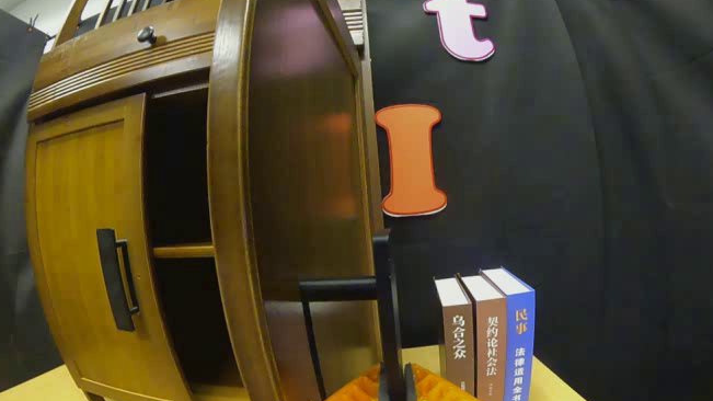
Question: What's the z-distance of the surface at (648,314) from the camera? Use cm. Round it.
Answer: The surface at (648,314) sits 59 cm from the camera.

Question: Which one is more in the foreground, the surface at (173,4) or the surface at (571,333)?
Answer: Between the surface at (173,4) and the surface at (571,333), the one closer to the camera is the surface at (173,4).

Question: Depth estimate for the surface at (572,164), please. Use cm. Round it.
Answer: In camera coordinates, the surface at (572,164) has a depth of 81 cm.

